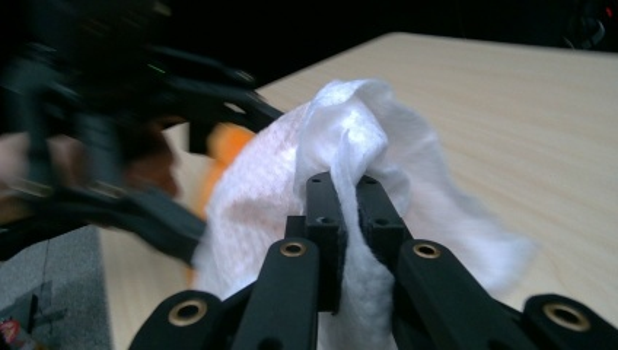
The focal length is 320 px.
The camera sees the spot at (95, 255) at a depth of 1305 millimeters.
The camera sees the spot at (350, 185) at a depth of 89 millimeters.
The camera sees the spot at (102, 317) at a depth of 1051 millimeters.
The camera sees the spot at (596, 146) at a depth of 268 millimeters.
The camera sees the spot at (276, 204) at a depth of 99 millimeters.
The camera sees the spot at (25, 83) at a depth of 137 millimeters.
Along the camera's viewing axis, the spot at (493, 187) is 255 millimeters out.
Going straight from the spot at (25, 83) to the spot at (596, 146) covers 392 millimeters.
